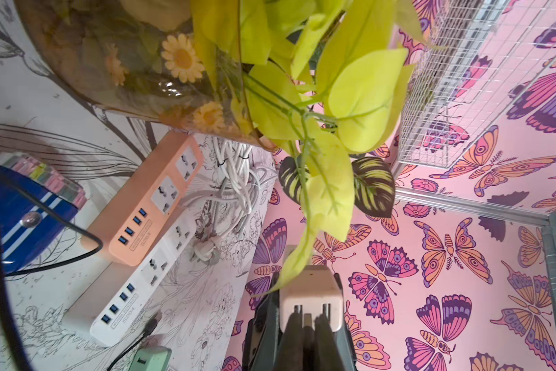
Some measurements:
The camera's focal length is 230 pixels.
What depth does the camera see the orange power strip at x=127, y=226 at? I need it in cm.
23 cm.

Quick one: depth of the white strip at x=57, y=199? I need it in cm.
17 cm.

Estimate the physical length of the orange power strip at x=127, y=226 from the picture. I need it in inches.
6 in.

